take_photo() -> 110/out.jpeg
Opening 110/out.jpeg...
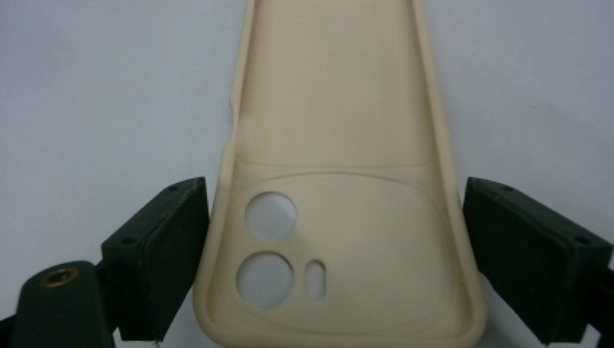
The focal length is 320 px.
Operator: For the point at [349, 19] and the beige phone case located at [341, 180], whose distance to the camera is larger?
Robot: The point at [349, 19]
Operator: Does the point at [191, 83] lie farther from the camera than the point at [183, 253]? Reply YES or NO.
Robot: YES
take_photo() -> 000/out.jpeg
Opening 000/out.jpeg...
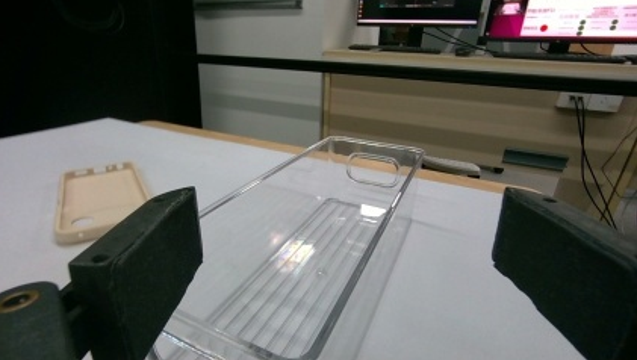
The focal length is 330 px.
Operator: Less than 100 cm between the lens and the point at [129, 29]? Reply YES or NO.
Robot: NO
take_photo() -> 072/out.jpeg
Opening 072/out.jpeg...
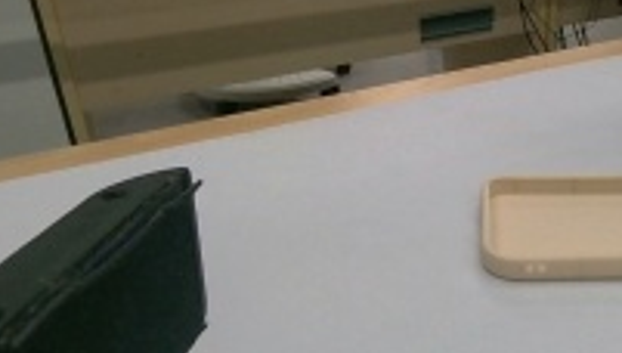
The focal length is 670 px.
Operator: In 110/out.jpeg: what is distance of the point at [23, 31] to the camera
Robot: About 16.4 cm
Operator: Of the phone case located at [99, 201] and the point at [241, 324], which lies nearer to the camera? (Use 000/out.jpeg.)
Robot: The point at [241, 324]
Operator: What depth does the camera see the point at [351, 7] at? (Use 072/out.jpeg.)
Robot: About 157.3 cm
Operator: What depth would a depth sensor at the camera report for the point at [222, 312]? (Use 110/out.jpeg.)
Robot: About 8.3 cm
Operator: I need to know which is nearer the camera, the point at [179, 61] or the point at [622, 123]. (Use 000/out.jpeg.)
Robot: The point at [622, 123]
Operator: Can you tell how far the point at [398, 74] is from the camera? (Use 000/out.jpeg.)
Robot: About 109.2 cm
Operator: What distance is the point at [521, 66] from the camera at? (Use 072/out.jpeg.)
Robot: About 62.2 cm
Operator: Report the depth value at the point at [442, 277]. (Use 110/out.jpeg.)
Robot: About 8.5 cm
